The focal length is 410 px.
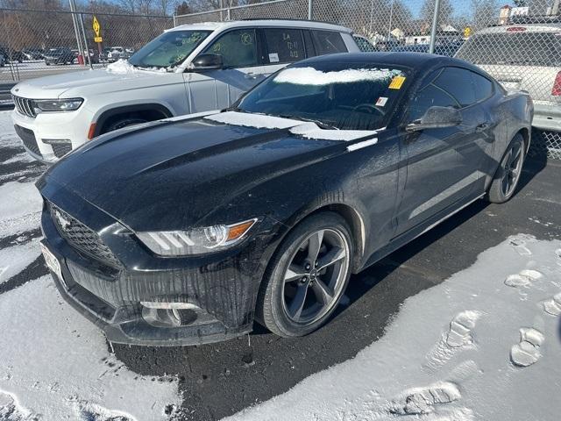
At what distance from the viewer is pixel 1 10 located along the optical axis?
11.2 m

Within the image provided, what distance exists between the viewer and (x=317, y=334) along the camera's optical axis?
2533 mm

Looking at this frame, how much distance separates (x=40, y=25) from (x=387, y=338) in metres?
17.0

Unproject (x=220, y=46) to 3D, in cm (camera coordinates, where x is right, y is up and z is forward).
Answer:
(-82, 222, 558)

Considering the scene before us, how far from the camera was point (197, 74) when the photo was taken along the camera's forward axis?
5344 millimetres

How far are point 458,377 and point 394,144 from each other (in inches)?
56.5

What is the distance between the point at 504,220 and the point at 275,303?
310 centimetres

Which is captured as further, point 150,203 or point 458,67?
point 458,67

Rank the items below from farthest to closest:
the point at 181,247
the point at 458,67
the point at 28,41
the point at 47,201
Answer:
the point at 28,41 > the point at 458,67 > the point at 47,201 > the point at 181,247

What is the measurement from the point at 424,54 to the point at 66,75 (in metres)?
4.31

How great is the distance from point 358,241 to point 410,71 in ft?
4.59

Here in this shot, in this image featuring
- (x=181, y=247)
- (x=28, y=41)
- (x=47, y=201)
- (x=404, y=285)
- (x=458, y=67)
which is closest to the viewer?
(x=181, y=247)

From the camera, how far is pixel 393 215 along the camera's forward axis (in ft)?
9.09

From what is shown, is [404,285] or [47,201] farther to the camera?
[404,285]

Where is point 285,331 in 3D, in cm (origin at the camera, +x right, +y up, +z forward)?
(3, -69, 234)

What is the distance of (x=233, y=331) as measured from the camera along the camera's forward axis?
6.82ft

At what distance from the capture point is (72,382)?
7.04 ft

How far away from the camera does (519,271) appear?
3.22 meters

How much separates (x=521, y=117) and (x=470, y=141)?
1413 millimetres

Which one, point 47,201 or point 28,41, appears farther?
point 28,41

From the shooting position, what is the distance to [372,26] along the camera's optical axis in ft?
32.2

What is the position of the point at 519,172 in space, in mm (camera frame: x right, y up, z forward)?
(2756, 440, 4734)

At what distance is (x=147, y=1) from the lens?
26.4 metres
